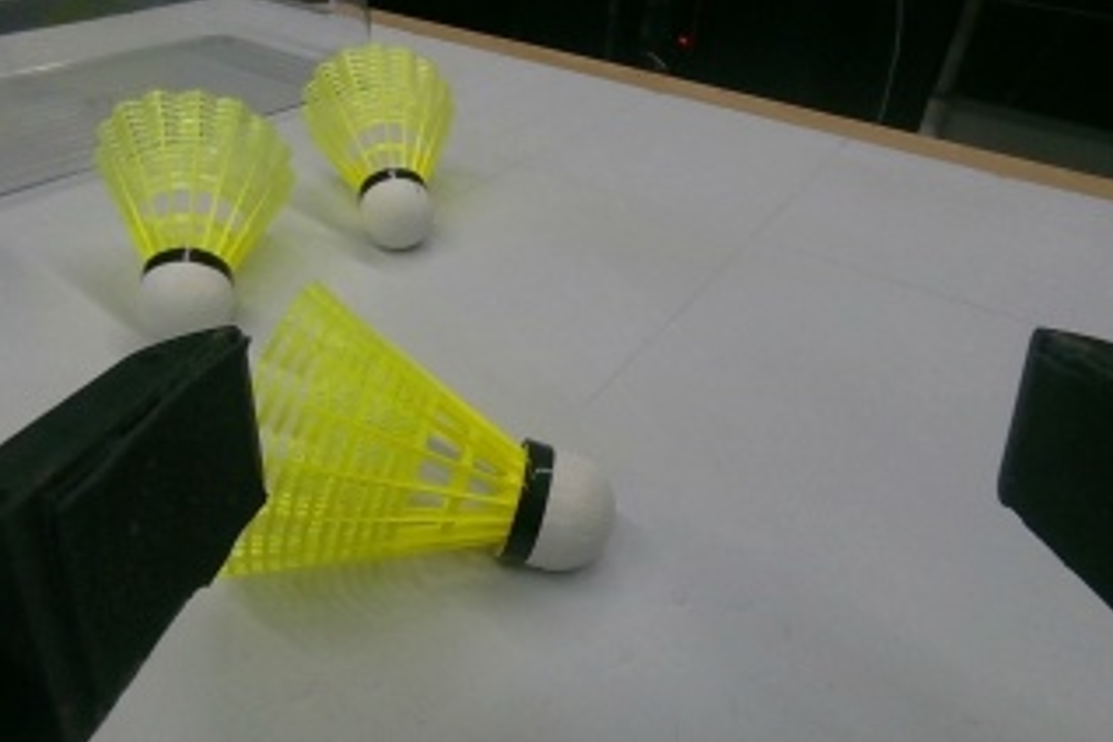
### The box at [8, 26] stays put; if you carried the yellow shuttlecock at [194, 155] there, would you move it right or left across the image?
left

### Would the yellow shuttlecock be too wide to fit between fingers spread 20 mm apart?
yes

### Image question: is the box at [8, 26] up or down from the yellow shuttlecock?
up

